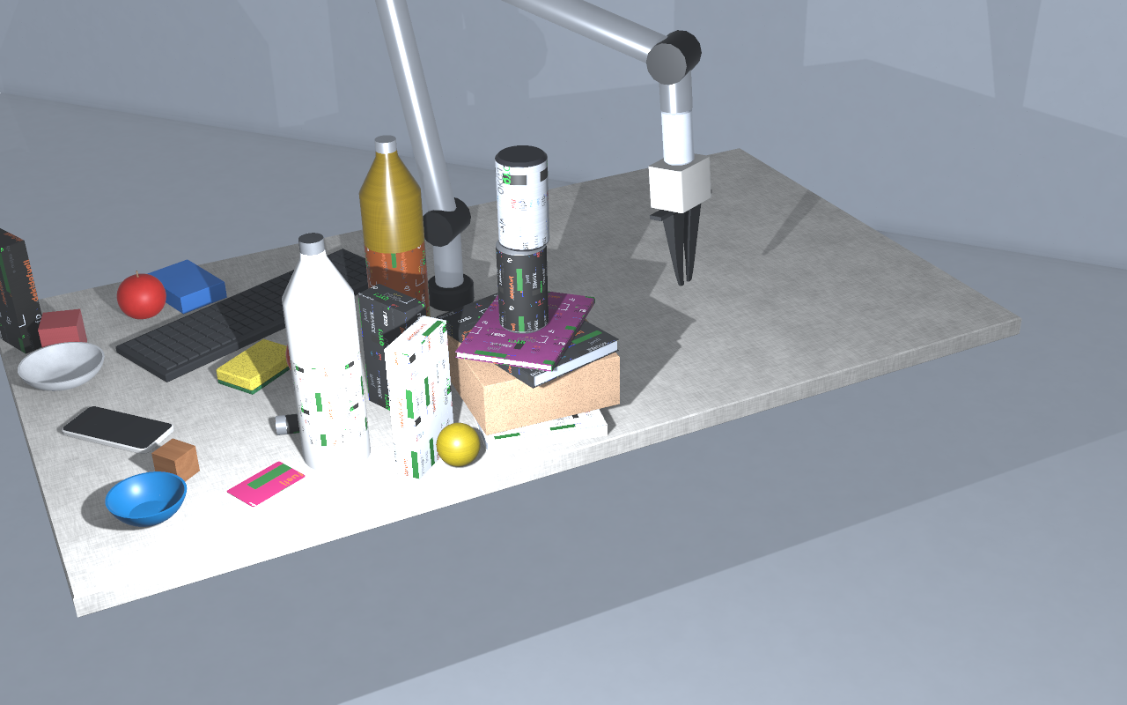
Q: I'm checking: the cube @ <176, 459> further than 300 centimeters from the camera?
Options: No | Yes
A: No
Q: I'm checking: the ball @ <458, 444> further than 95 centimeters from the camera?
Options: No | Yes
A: Yes
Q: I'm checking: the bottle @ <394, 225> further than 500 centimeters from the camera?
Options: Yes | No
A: No
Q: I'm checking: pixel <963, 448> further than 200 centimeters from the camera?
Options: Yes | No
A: Yes
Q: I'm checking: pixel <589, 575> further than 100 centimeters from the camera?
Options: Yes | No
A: Yes
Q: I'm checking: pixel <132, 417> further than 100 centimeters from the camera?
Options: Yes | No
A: Yes
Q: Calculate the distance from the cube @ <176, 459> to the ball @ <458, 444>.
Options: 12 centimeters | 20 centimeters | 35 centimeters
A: 35 centimeters
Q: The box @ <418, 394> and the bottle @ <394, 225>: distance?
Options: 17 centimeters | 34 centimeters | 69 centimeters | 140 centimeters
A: 34 centimeters
